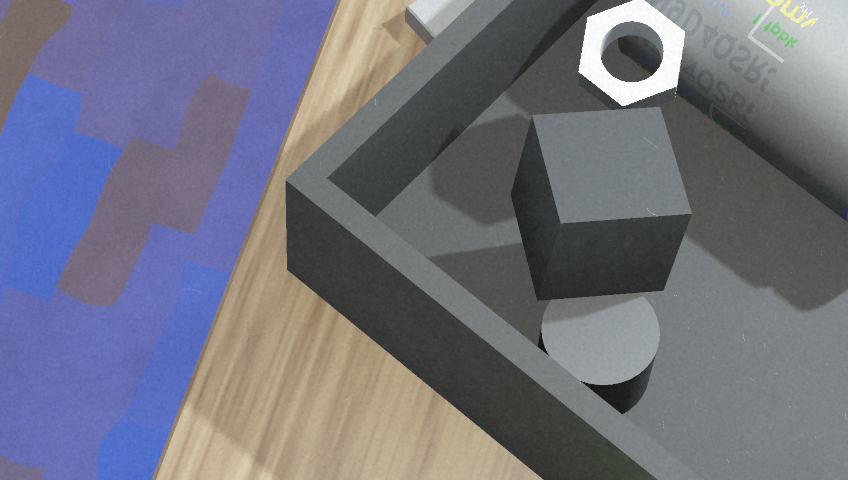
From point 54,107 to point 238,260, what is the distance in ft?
2.49

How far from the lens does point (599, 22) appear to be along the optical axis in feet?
3.35

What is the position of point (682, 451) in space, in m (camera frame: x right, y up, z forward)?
(0.101, -0.083, 1.019)

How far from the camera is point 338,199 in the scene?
3.225 ft

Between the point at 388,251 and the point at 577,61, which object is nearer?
the point at 388,251

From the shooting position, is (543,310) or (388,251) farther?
(543,310)

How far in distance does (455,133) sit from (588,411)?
6.84 inches

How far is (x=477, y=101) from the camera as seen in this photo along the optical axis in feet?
3.52

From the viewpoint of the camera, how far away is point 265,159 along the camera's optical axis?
5.817 feet

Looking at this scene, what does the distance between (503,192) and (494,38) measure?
6.8 cm

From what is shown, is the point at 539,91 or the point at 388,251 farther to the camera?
the point at 539,91

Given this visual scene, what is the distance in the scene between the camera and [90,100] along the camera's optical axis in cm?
178.9

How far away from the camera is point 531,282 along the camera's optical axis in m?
1.05

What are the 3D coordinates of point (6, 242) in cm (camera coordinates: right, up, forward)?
(-27.8, -0.2, 173.6)

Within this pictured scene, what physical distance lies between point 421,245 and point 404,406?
2.77 inches

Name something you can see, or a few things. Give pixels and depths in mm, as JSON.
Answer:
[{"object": "nut", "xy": [635, 25], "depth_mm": 1026}, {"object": "cube", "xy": [599, 203], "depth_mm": 970}]

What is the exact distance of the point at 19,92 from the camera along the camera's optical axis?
1790 millimetres

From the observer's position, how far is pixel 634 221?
0.97 metres
